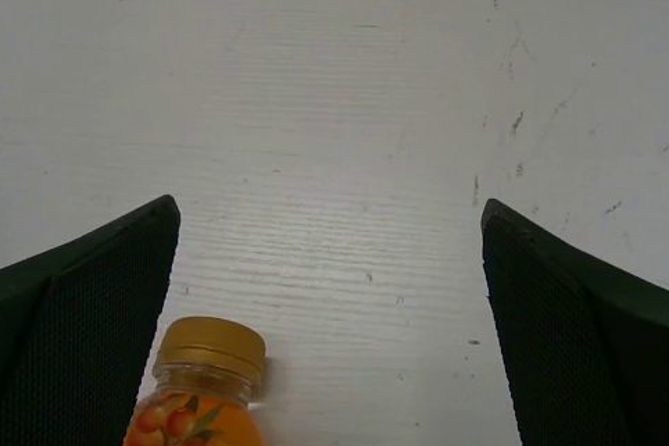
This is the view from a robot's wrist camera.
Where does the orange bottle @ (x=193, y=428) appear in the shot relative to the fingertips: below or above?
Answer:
below
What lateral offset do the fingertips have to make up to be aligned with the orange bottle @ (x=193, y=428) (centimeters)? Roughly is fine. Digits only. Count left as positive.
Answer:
+4
